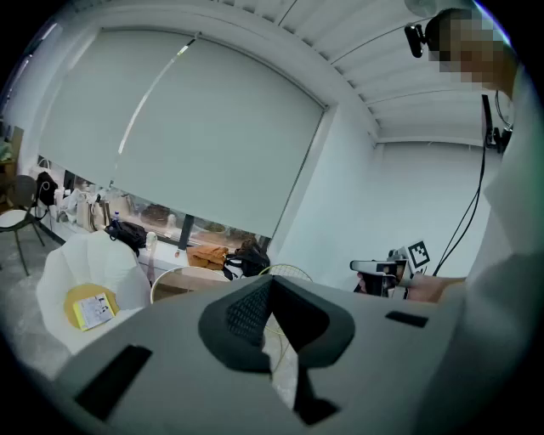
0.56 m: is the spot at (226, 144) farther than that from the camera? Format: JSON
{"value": true}

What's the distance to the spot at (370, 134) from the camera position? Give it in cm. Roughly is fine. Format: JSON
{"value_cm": 151}

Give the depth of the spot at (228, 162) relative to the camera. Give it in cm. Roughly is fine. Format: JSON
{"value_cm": 107}

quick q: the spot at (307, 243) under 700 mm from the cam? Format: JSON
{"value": false}

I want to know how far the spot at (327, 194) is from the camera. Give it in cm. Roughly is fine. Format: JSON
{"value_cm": 134}

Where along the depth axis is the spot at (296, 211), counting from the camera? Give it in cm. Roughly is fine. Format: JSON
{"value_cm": 126}

